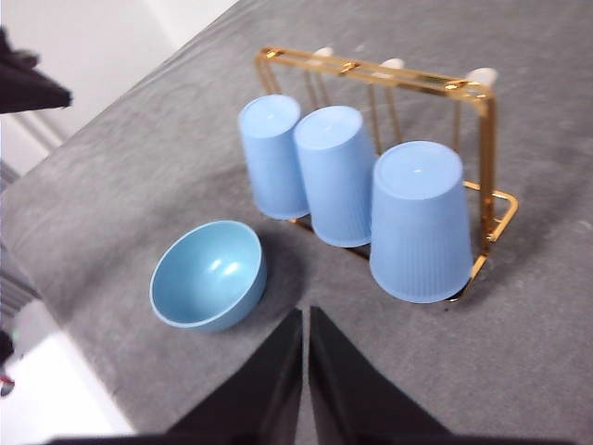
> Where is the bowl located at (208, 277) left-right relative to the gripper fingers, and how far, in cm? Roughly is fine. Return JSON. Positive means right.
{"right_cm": -10}
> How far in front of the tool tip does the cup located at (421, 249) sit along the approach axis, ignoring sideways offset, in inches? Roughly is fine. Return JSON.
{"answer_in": 6}
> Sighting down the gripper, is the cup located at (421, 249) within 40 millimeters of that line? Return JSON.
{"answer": false}
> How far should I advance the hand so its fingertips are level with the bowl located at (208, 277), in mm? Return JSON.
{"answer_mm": 298}
